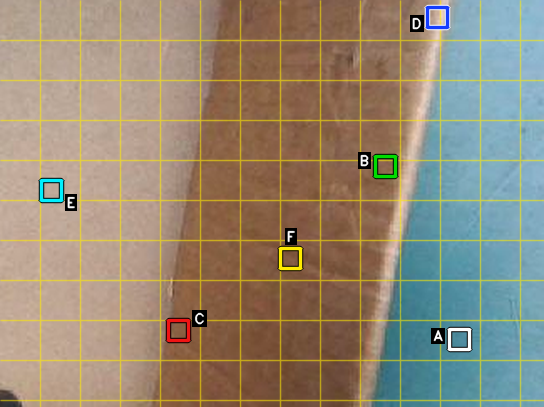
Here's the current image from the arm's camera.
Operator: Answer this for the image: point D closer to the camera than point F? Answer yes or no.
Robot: yes
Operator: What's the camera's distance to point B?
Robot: approximately 14.6 centimeters
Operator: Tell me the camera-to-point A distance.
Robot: approximately 25.0 centimeters
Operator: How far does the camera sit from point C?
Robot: approximately 24.0 centimeters
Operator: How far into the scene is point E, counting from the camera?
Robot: approximately 26.4 centimeters
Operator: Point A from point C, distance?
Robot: approximately 8.5 centimeters
